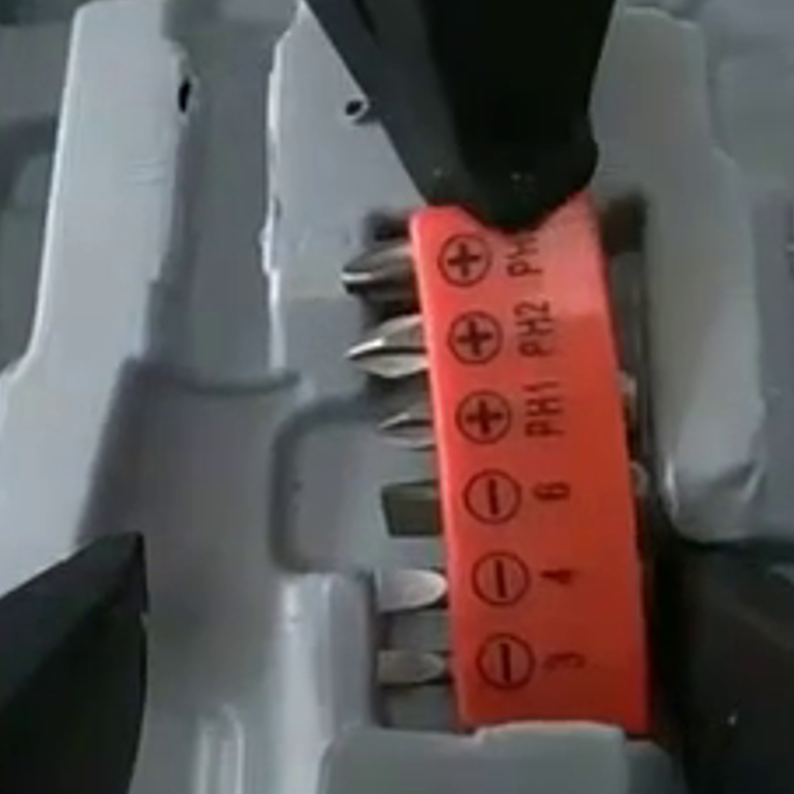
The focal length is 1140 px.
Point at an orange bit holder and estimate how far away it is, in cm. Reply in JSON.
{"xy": [529, 501], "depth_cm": 10.3}
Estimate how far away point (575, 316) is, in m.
0.11
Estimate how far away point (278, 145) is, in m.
0.13
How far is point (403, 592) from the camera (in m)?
0.11
